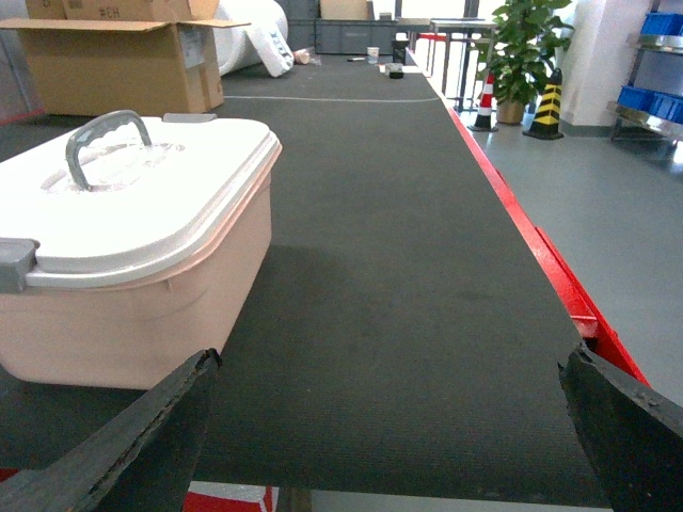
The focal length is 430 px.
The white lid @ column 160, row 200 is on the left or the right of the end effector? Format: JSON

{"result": "left"}

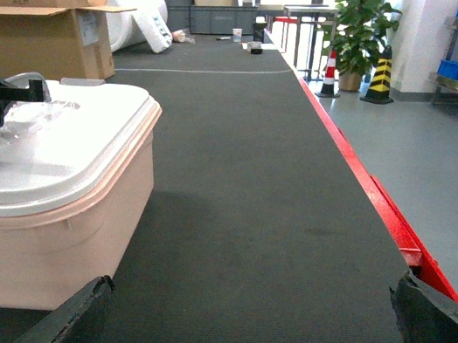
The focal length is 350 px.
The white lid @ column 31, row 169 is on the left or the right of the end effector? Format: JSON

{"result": "left"}

